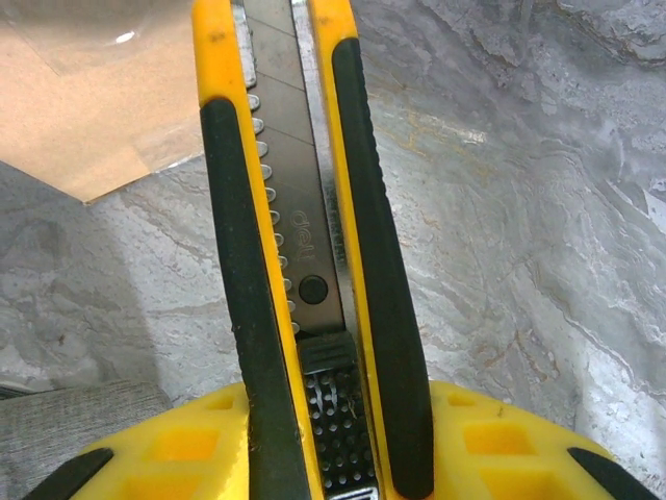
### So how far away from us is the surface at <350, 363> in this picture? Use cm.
8.9 cm

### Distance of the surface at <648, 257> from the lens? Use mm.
274 mm

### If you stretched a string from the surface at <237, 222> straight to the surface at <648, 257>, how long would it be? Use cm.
30.6 cm

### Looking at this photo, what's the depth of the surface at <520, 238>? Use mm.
261 mm

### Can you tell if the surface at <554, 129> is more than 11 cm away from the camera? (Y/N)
Y

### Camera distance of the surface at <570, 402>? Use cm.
25.5 cm

